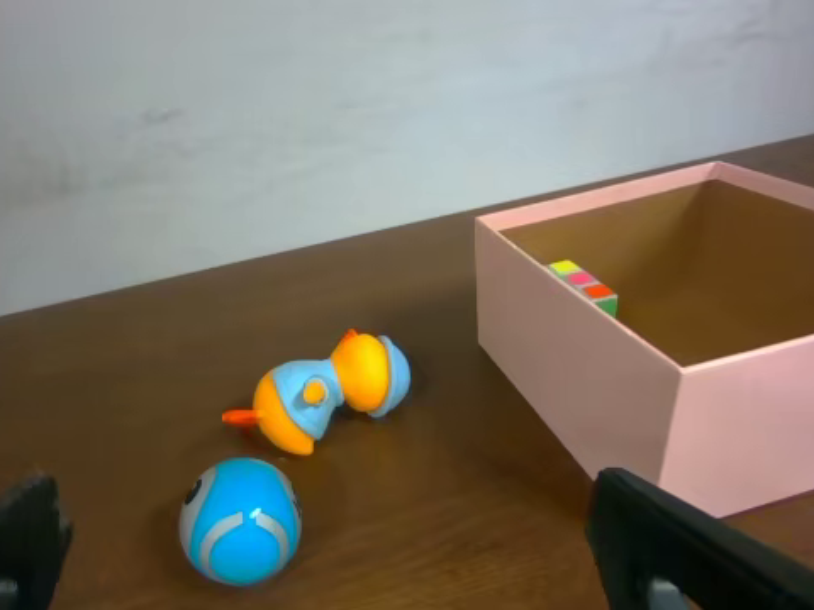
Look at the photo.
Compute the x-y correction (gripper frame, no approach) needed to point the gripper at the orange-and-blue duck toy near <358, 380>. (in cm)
right 1.7 cm, then down 12.2 cm
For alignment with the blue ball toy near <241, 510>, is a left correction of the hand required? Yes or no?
yes
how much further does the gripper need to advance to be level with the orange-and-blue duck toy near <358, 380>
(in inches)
8.7 in
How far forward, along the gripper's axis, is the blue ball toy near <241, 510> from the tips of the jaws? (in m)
0.113 m
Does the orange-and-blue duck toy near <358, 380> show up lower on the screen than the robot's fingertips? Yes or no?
no
